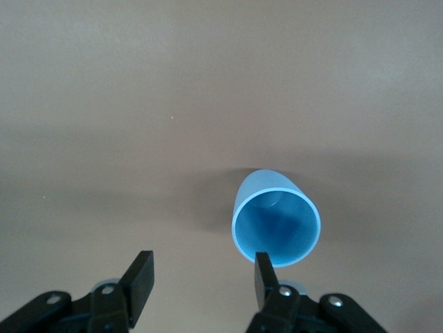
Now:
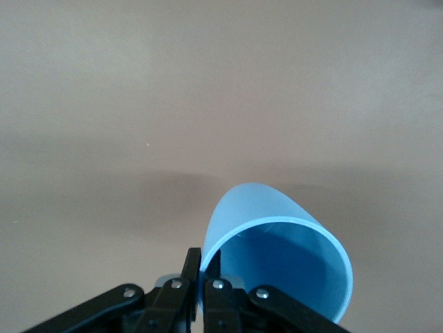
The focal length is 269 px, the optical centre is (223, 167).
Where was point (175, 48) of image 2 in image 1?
[199, 19]
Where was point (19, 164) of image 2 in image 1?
[46, 141]
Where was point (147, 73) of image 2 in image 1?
[171, 46]
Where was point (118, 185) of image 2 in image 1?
[144, 159]
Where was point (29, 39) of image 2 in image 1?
[52, 14]
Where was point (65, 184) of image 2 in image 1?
[92, 160]
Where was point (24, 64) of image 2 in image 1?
[48, 40]
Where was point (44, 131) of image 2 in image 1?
[70, 107]
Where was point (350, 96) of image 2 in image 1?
[375, 64]
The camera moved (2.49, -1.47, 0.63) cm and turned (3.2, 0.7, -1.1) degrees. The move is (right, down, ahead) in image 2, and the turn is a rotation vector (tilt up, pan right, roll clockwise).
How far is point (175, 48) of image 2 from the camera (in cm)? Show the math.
In image 1: (199, 19)
Lens distortion: small
Without the rotation = (199, 19) rotated by (-3.2, -0.7, 1.1) degrees = (199, 37)
Parallax in x = 199 - 175 = 24 px
Pixels from centre = 199 - 223 = -24 px
Depth = (focal length * move right - pixels from centre * move ahead) / parallax = (269 * 2.49 - (-24) * 0.63) / 24 = (669.81 - (-15.12)) / 24 = 684.93 / 24 = 28.5 cm
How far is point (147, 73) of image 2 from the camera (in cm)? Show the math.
In image 1: (171, 46)
Lens distortion: small
Without the rotation = (171, 46) rotated by (-3.2, -0.7, 1.1) degrees = (171, 62)
Parallax in x = 171 - 147 = 24 px
Pixels from centre = 171 - 223 = -52 px
Depth = (focal length * move right - pixels from centre * move ahead) / parallax = (269 * 2.49 - (-52) * 0.63) / 24 = (669.81 - (-32.76)) / 24 = 702.57 / 24 = 29.3 cm
